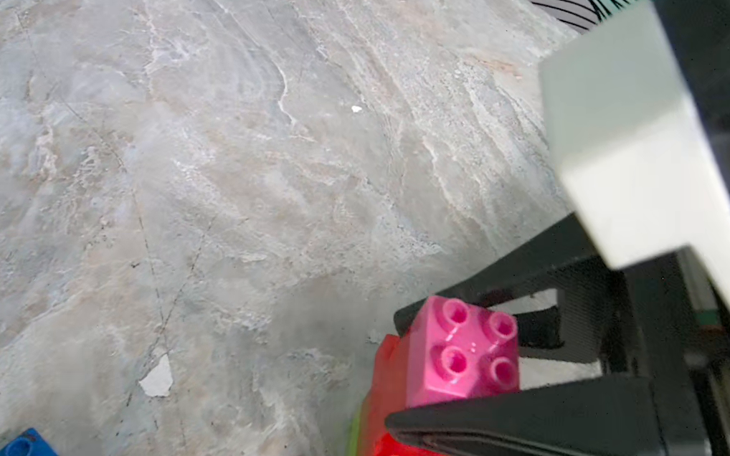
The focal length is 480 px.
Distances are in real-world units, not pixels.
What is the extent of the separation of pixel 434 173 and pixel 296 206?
111 mm

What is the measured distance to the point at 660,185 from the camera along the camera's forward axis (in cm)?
7.3

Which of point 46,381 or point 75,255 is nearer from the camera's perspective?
point 46,381

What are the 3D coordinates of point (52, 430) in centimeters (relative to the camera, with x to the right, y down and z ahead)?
(-14.3, 8.7, 21.5)

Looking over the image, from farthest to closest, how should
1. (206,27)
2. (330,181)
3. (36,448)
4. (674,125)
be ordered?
1. (206,27)
2. (330,181)
3. (36,448)
4. (674,125)

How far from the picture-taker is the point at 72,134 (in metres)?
0.32

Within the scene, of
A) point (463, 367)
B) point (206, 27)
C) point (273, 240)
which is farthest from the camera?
point (206, 27)

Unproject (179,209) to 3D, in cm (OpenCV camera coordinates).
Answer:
(-11.5, -0.9, 30.5)

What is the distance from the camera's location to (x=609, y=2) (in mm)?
601

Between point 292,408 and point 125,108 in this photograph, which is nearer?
point 292,408

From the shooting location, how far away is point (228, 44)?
16.33 inches

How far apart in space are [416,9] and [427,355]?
0.45 metres

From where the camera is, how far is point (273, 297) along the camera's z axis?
10.99 inches

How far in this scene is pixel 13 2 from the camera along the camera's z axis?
1.275ft

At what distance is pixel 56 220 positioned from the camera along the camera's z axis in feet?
0.93

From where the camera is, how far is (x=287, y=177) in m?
0.34

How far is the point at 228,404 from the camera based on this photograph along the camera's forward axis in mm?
237

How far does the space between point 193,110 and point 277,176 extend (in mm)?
80

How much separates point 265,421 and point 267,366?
0.03 metres

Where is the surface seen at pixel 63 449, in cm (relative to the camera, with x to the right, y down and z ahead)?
(-13.6, 9.4, 21.1)

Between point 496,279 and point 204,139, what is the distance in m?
0.25

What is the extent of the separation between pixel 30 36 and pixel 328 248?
0.27m

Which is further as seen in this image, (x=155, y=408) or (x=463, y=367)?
(x=155, y=408)
